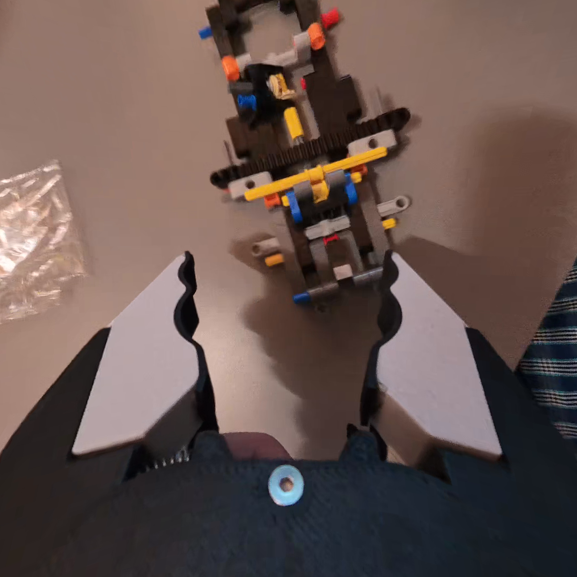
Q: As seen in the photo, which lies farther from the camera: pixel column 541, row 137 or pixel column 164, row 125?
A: pixel column 164, row 125
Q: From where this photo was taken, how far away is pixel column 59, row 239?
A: 7.4 in
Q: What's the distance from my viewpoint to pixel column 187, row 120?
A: 6.9 in
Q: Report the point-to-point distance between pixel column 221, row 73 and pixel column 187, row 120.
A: 1.3 in
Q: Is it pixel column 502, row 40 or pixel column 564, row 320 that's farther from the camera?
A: pixel column 564, row 320
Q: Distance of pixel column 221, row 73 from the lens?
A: 6.8 in
